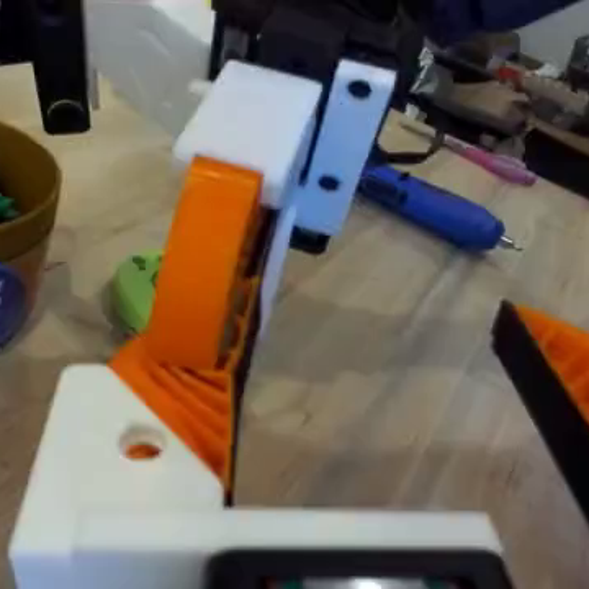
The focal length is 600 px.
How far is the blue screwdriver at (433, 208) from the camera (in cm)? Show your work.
True size: about 4.5 cm
Edge pixels: (424, 228), (444, 189)
Apparent size = sqrt((444 - 424)^2 + (228 - 189)^2) = 44 px
Distance = focal length * true size / apparent size = 600 * 4.5 / 44 = 61.4 cm
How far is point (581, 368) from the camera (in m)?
0.13
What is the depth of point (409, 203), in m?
0.62
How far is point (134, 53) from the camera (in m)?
0.24
